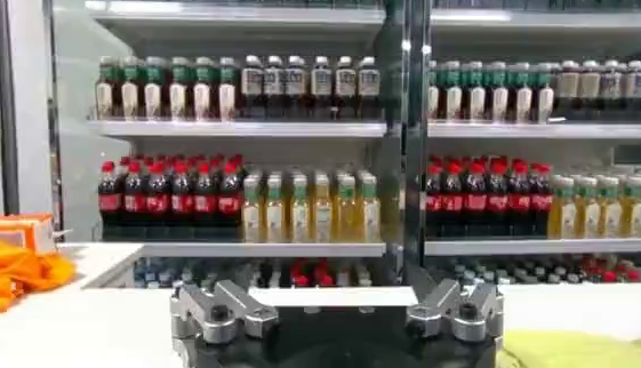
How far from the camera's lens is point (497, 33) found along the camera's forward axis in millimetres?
1269

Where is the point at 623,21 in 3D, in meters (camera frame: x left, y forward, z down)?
(-0.959, 1.210, -0.516)

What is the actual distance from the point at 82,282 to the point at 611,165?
1830 mm

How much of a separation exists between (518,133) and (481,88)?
0.18 meters

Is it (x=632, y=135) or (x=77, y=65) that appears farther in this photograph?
(x=632, y=135)

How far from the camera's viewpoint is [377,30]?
4.003ft

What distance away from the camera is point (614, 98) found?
120.8 centimetres

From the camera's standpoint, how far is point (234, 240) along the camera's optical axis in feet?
3.69

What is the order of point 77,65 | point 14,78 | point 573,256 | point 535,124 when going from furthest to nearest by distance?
point 14,78
point 573,256
point 535,124
point 77,65

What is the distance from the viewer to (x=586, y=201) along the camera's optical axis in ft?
3.94

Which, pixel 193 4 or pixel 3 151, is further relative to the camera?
pixel 3 151

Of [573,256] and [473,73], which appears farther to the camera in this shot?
[573,256]

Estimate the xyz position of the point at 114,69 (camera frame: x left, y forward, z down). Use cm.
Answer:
(60.9, 108.8, -34.0)

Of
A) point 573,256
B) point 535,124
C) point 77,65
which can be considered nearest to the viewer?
point 77,65

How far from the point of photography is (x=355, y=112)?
3.898 ft

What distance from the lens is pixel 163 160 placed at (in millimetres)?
1227

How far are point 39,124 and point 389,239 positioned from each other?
1717mm

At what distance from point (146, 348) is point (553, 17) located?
1.40 meters

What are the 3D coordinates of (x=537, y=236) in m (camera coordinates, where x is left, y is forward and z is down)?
(-0.685, 1.206, 0.164)

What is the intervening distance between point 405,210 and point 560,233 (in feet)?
1.80

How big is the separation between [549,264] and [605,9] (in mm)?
873

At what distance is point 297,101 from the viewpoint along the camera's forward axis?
115.4 cm

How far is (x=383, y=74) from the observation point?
1181 millimetres
